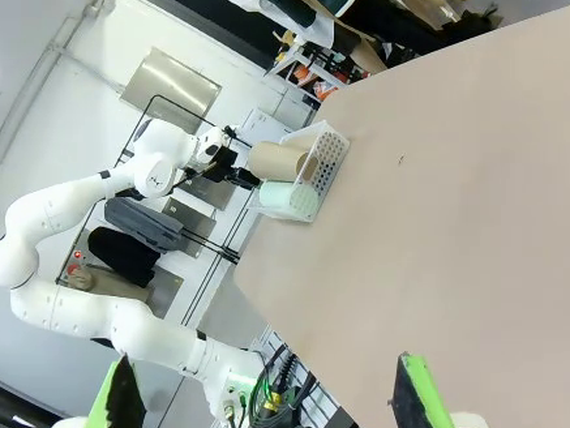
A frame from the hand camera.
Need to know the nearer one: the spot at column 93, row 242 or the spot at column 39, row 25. The spot at column 39, row 25 is nearer the lens.
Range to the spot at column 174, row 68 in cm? Maybe 420 cm.
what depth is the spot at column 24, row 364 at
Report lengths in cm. The depth is 357 cm.
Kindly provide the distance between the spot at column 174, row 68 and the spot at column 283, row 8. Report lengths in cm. Somewhere around 229 cm.
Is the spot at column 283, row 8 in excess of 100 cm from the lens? Yes.
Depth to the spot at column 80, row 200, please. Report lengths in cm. The camera is 99 cm from the spot at column 80, row 200.
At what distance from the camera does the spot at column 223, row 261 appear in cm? The spot at column 223, row 261 sits about 438 cm away.
